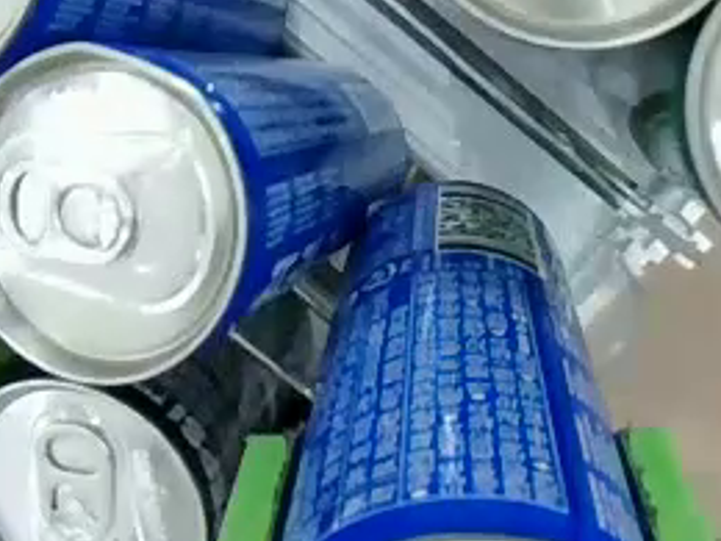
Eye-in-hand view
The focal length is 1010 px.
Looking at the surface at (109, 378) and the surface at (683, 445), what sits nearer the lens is the surface at (109, 378).
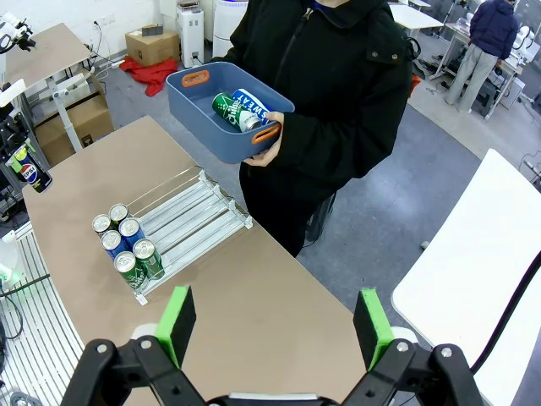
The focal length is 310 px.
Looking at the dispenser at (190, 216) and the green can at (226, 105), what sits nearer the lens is the green can.
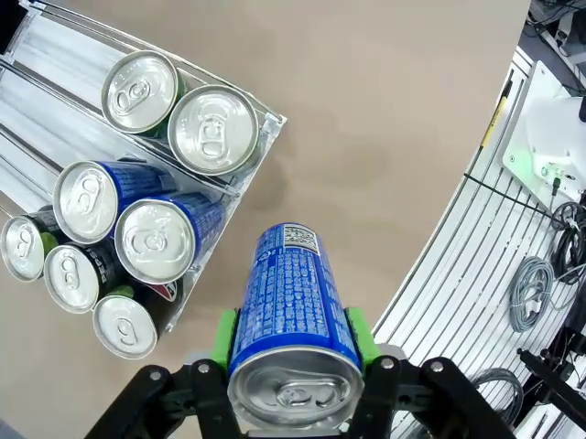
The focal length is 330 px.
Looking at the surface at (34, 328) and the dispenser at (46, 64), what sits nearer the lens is the dispenser at (46, 64).
